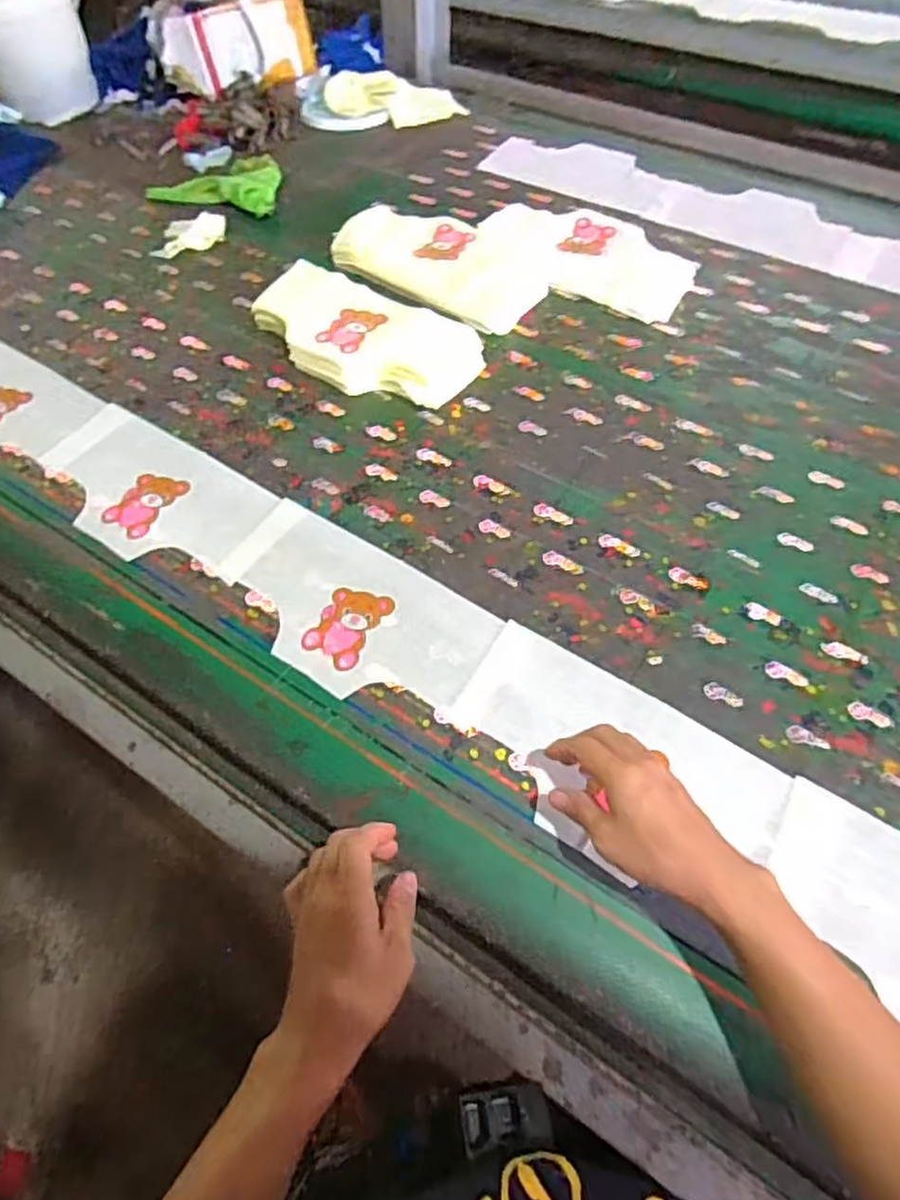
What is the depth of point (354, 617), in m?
0.68
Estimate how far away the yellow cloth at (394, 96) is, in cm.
125.7
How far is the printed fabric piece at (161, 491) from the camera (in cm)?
77.8
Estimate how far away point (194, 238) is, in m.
1.03
